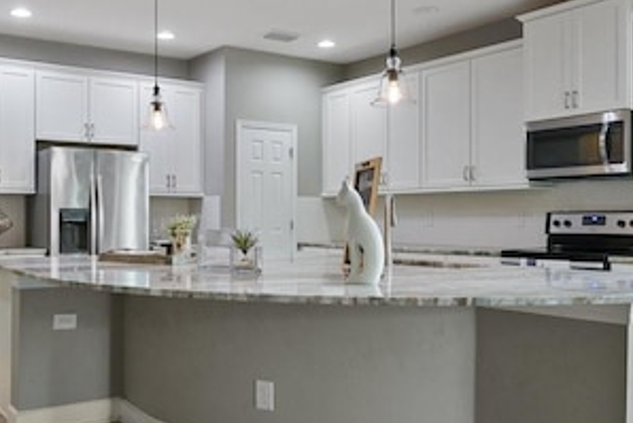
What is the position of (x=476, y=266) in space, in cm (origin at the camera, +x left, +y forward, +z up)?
(-76, 357, -27)

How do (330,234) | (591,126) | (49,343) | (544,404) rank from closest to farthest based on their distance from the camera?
(544,404), (49,343), (591,126), (330,234)

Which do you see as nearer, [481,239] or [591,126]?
[591,126]

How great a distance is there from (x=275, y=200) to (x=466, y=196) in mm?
1739

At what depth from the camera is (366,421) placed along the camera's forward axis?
2831mm

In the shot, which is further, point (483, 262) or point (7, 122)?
point (7, 122)

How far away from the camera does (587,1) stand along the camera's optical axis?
4866 millimetres

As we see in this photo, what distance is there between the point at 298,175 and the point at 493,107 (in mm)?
2076

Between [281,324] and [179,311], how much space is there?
56 centimetres

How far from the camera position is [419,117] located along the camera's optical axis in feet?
20.4

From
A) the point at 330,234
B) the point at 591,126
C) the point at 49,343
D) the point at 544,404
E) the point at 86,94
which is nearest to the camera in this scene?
the point at 544,404

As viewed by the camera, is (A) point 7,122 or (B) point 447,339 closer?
(B) point 447,339

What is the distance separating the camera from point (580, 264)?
4.88 meters

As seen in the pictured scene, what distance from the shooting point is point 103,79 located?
6.07m

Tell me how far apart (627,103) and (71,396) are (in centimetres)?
375

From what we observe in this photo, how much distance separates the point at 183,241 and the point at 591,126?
2.87 meters

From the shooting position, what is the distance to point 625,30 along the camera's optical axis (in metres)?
4.71

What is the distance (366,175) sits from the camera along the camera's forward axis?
10.6ft

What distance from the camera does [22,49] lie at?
582 centimetres

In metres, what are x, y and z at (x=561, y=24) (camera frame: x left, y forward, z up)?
(-1.62, 5.04, 1.25)

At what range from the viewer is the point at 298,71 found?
7021mm

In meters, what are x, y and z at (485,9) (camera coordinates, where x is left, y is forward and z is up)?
(-1.23, 5.54, 1.50)

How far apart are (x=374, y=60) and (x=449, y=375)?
4679 millimetres
